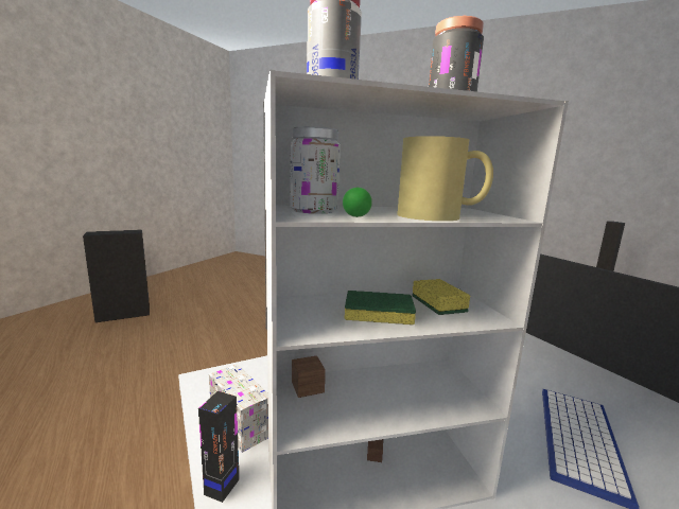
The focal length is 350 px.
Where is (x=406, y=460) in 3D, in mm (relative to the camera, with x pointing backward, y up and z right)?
(-673, -400, 130)

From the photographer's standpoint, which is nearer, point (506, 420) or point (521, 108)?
point (521, 108)

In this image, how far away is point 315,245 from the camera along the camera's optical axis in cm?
60.7

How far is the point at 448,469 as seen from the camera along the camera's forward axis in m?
0.657

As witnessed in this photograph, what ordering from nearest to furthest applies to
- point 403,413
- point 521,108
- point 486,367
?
point 521,108 < point 403,413 < point 486,367

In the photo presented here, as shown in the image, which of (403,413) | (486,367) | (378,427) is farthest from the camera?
(486,367)

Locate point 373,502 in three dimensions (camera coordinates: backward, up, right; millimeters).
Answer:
(-586, -418, 58)

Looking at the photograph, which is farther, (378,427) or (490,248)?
(490,248)

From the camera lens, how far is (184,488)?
1.286 m

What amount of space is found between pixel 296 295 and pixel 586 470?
2.088 feet

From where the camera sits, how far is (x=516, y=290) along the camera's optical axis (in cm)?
54.2

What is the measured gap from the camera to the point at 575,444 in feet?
2.346

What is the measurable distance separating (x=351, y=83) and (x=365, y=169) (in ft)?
0.709

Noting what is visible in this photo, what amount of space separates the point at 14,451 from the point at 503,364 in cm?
191.0

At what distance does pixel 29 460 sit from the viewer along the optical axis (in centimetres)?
137.6

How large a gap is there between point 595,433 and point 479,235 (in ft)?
1.738

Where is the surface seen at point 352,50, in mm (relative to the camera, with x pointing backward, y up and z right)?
(-415, 244, 16)

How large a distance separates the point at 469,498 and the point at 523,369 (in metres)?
0.529

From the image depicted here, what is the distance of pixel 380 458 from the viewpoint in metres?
0.664

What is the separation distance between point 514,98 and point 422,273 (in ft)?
1.101

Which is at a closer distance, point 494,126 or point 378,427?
point 378,427

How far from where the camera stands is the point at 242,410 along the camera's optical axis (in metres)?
0.661

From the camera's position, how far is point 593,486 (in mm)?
624
